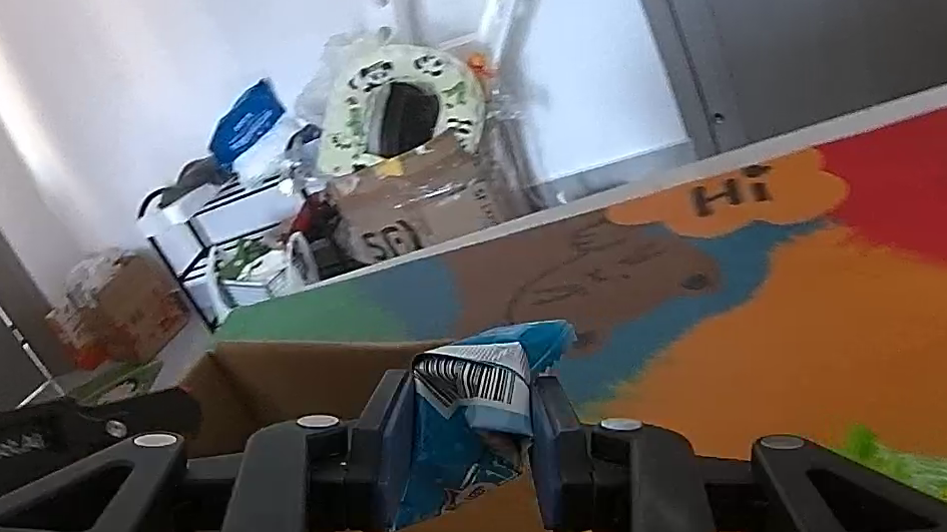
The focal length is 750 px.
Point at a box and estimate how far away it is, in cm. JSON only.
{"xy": [434, 195], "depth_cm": 179.5}
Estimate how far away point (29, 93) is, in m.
2.286
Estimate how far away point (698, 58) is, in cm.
184.4
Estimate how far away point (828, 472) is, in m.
0.080
